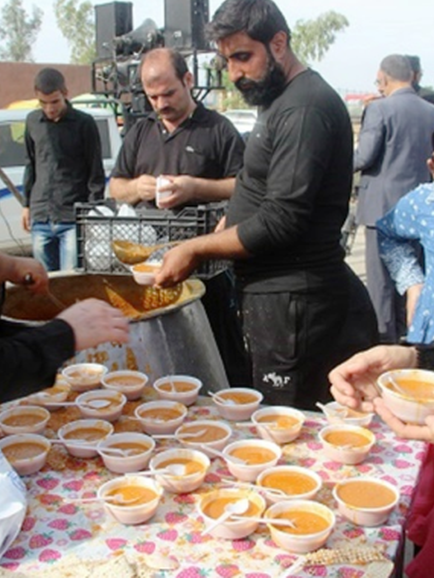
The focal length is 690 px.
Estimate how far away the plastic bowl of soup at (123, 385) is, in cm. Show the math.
Opposite edges: (101, 383), (148, 383)
True span ≈ 15.3 cm
Span in the image = 148 - 101 = 47 px
Depth = focal length * true span / span in the image = 690 * 15.3 / 47 = 224.6 cm
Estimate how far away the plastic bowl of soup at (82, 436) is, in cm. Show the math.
Opposite edges: (58, 431), (114, 431)
True span ≈ 15.6 cm
Span in the image = 114 - 58 = 56 px
Depth = focal length * true span / span in the image = 690 * 15.6 / 56 = 192.2 cm
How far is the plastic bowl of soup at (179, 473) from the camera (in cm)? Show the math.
Opposite edges: (148, 466), (210, 466)
True span ≈ 15.3 cm
Span in the image = 210 - 148 = 62 px
Depth = focal length * true span / span in the image = 690 * 15.3 / 62 = 170.3 cm
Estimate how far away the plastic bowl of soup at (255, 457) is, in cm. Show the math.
Opposite edges: (222, 454), (282, 454)
True span ≈ 15.4 cm
Span in the image = 282 - 222 = 60 px
Depth = focal length * true span / span in the image = 690 * 15.4 / 60 = 177.1 cm
